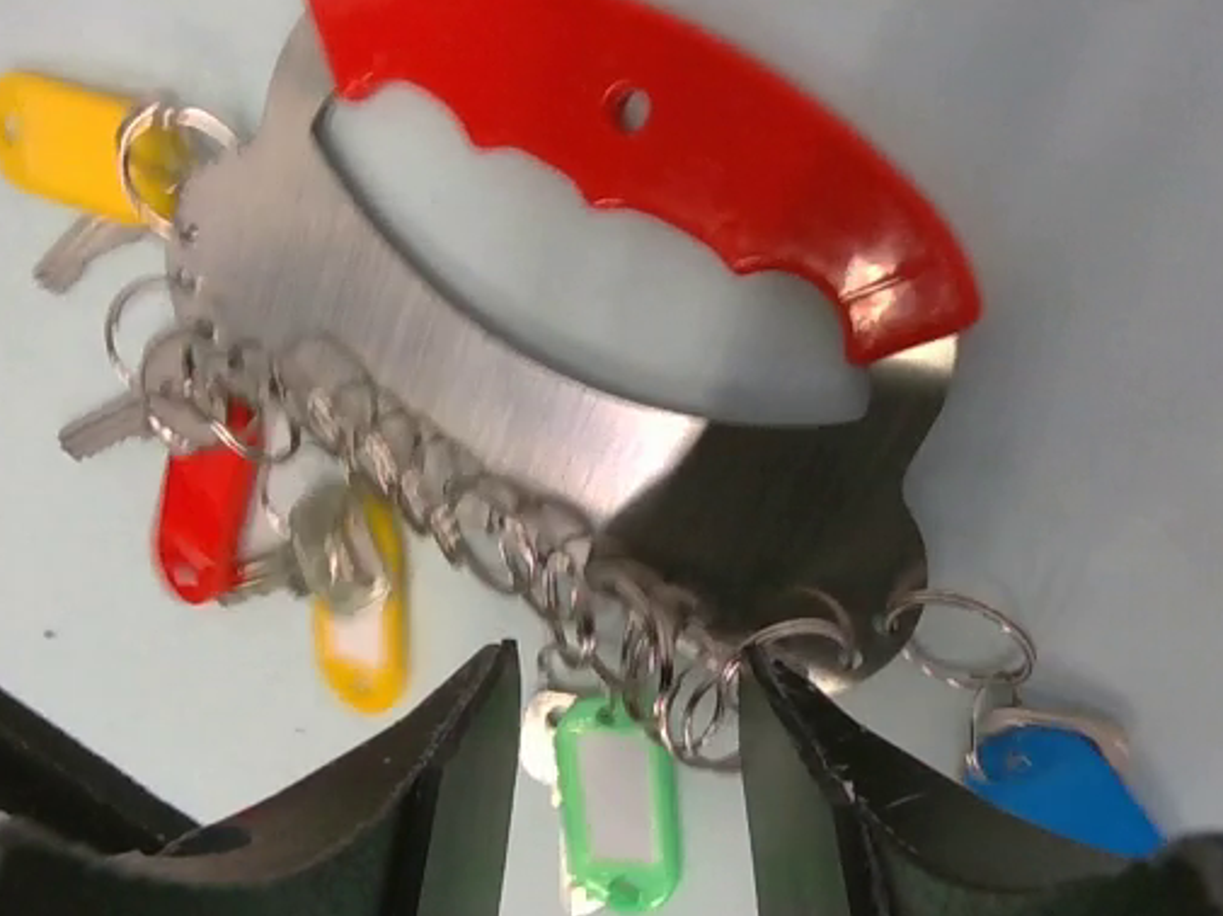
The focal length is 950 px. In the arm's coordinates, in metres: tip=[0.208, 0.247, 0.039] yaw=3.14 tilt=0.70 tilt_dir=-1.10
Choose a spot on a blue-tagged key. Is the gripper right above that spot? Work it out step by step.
Blue-tagged key: pixel (1047, 776)
Going straight down, the gripper lands at: (665, 628)
Offset right in the image ≈ 0.064 m
Offset up in the image ≈ -0.019 m
Image right, in the arm's axes = (cos(yaw), sin(yaw)) = (cos(3.14), sin(3.14)) = (-1.000, 0.002)
Image up, in the arm's axes = (-sin(yaw), cos(yaw)) = (-0.002, -1.000)
Move = offset right × image right + offset up × image up = 0.064 × (-1.000, 0.002) + (-0.019) × (-0.002, -1.000) = (-0.064, 0.019) m
Goal = tip + move = (0.208, 0.247) + (-0.064, 0.019) = (0.144, 0.266) m
Length of the move = √((-0.064)² + 0.019²) = 0.067 m
Lined up (within 0.02 m)? 0.067 ≥ 0.02, so no
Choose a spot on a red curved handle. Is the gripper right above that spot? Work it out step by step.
Red curved handle: pixel (536, 56)
Going straight down, the gripper lands at: (665, 628)
Offset right in the image ≈ -0.020 m
Offset up in the image ≈ 0.091 m
Image right, in the arm's axes = (cos(yaw), sin(yaw)) = (cos(3.14), sin(3.14)) = (-1.000, 0.002)
Image up, in the arm's axes = (-sin(yaw), cos(yaw)) = (-0.002, -1.000)
Move = offset right × image right + offset up × image up = -0.020 × (-1.000, 0.002) + 0.091 × (-0.002, -1.000) = (0.020, -0.091) m
Goal = tip + move = (0.208, 0.247) + (0.020, -0.091) = (0.228, 0.156) m
Length of the move = √(0.020² + (-0.091)²) = 0.093 m
Lined up (within 0.02 m)? 0.093 ≥ 0.02, so no
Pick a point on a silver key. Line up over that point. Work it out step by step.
Silver key: pixel (88, 238)
Going straight down, the gripper lands at: (665, 628)
Offset right in the image ≈ -0.125 m
Offset up in the image ≈ 0.068 m
Image right, in the arm's axes = (cos(yaw), sin(yaw)) = (cos(3.14), sin(3.14)) = (-1.000, 0.002)
Image up, in the arm's axes = (-sin(yaw), cos(yaw)) = (-0.002, -1.000)
Move = offset right × image right + offset up × image up = -0.125 × (-1.000, 0.002) + 0.068 × (-0.002, -1.000) = (0.125, -0.068) m
Goal = tip + move = (0.208, 0.247) + (0.125, -0.068) = (0.333, 0.179) m
Length of the move = √(0.125² + (-0.068)²) = 0.142 m
Lined up already (within 0.02 m)? 0.142 ≥ 0.02, so no
